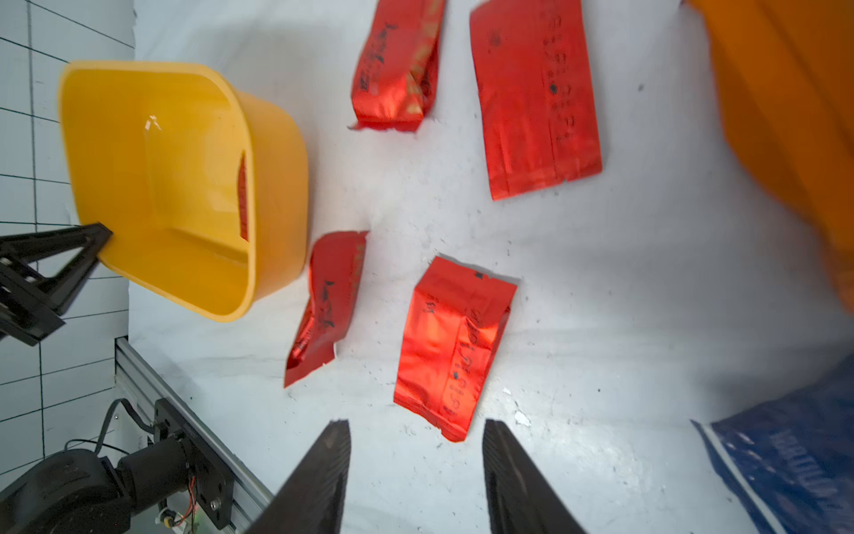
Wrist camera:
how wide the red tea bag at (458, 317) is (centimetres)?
Approximately 5.5 centimetres.

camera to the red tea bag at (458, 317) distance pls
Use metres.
0.170 metres or so.

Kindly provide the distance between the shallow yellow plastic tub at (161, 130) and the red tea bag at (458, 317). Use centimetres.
Somewhere around 35.4 centimetres.

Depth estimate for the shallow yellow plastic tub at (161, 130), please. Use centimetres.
The depth is 30.7 centimetres.

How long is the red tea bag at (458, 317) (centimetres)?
Looks like 9.6 centimetres.

